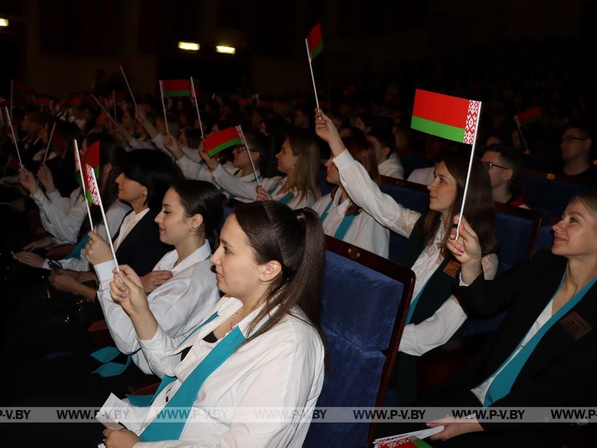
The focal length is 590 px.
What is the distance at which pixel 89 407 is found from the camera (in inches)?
70.6

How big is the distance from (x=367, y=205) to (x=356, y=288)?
1.10m

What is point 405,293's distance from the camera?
161 cm

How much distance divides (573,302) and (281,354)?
3.43ft

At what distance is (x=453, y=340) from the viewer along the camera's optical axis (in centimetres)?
224

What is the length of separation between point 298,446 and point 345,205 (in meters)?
1.71

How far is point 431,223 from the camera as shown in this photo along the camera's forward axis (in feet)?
8.30

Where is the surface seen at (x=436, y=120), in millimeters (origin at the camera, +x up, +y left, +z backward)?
(362, -481, -2075)

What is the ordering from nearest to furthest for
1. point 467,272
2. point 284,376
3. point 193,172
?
point 284,376 < point 467,272 < point 193,172

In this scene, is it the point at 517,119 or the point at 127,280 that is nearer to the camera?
the point at 127,280

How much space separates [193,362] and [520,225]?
5.19 feet

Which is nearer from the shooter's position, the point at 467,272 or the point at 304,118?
the point at 467,272

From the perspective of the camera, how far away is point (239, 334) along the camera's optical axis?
1425mm

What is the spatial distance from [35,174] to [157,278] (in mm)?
3781

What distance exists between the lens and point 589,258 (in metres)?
1.90

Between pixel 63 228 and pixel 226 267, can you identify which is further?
pixel 63 228

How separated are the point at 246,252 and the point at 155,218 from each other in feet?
3.48

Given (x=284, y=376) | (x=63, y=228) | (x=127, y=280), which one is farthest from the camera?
(x=63, y=228)

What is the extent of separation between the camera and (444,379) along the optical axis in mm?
2107

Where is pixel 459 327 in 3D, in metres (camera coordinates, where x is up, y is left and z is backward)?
(-0.39, -0.62, -2.26)

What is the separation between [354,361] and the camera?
1656 mm

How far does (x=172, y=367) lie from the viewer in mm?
1741

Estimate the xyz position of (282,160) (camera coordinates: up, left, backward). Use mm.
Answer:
(394, 99, -3694)
